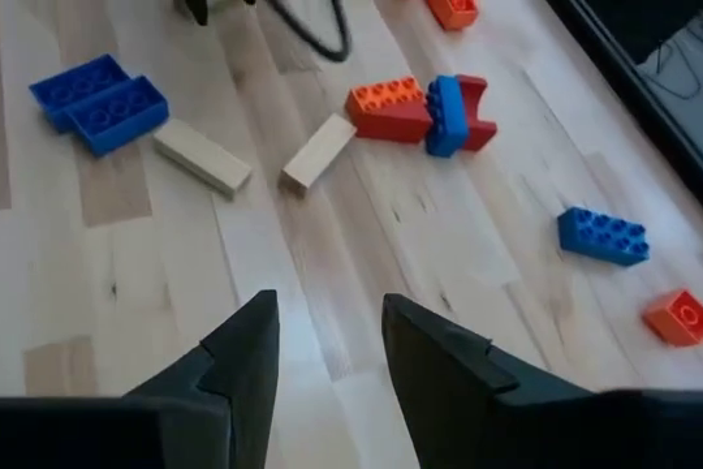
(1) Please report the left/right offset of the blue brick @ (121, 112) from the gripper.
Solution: The left/right gap between the gripper fingers and the blue brick @ (121, 112) measures 5.6 inches left.
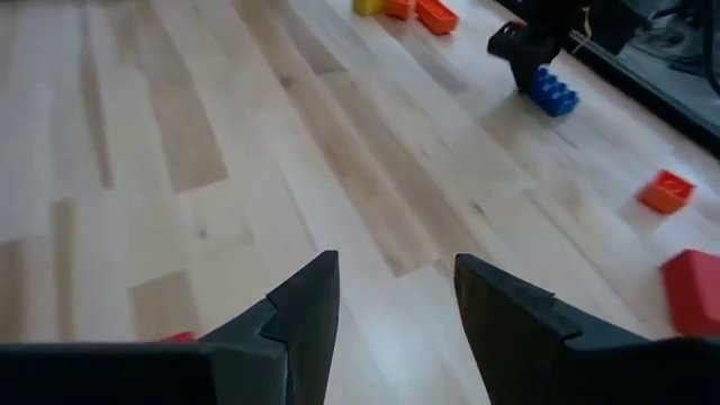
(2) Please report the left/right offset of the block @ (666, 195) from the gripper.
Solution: The left/right gap between the gripper fingers and the block @ (666, 195) measures 10.4 inches right.
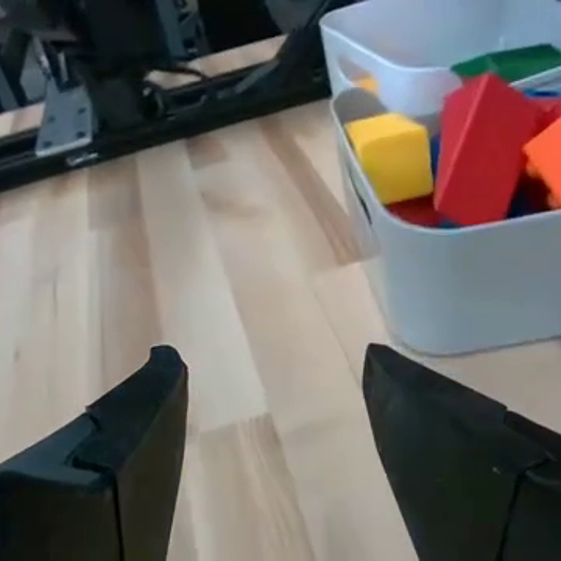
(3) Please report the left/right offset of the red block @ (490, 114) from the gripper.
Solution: The left/right gap between the gripper fingers and the red block @ (490, 114) measures 3.6 inches right.
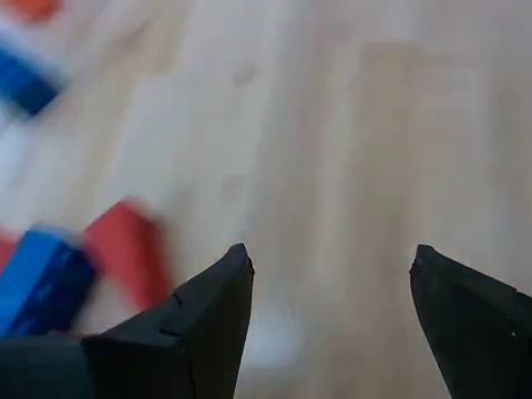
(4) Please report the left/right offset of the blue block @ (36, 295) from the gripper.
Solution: The left/right gap between the gripper fingers and the blue block @ (36, 295) measures 4.7 inches left.
